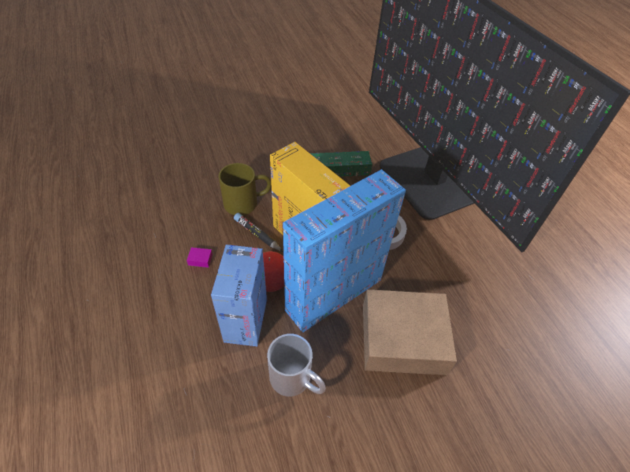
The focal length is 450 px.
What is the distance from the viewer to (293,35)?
5.094 ft

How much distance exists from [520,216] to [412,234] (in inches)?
9.17

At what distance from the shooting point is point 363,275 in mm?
862

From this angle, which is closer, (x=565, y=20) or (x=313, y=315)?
(x=313, y=315)

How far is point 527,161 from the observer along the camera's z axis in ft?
2.691

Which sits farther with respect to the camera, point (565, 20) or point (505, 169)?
point (565, 20)

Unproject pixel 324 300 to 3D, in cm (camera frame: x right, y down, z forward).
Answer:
(1.6, 11.6, 82.0)

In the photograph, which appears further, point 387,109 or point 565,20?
point 565,20

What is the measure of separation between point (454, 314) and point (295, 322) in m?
0.316

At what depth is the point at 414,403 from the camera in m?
0.785

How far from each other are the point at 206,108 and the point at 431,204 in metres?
0.681

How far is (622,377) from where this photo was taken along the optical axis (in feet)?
2.723

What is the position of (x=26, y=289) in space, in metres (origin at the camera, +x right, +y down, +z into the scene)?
(-0.570, 0.107, 0.895)

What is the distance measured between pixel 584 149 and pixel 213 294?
0.625 meters

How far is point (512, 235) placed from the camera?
3.012ft

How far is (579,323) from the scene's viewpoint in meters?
0.897

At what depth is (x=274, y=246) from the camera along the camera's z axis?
97.0cm
